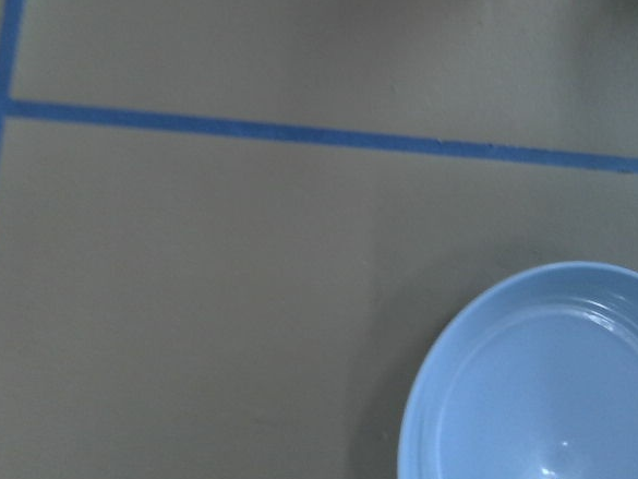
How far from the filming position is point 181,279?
0.838 ft

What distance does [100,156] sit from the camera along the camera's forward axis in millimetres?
257

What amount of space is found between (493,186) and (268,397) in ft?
0.555

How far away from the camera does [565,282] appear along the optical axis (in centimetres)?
26.8

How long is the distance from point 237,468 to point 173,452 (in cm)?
3.1

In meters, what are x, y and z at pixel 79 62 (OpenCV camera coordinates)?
(-0.124, -0.091, 0.262)

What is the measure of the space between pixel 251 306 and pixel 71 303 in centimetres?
8.6

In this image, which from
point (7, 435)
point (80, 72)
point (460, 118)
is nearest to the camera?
point (7, 435)

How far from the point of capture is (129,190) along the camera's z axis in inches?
10.12

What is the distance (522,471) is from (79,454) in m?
0.220

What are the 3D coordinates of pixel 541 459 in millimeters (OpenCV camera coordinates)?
(116, 115, 264)

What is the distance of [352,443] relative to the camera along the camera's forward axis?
0.258m

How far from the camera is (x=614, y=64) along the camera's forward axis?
313 mm

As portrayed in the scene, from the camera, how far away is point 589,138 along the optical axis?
0.993 feet

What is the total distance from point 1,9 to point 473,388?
0.313 metres

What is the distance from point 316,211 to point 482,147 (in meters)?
0.104

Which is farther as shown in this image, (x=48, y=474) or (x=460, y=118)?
(x=460, y=118)

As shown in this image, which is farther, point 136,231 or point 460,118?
point 460,118

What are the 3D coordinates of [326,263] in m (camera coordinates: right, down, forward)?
(0.004, 0.013, 0.268)

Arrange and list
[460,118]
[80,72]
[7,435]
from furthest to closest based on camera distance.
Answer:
[460,118]
[80,72]
[7,435]

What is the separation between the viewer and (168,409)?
24.7cm

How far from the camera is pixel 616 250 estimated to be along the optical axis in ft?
0.970
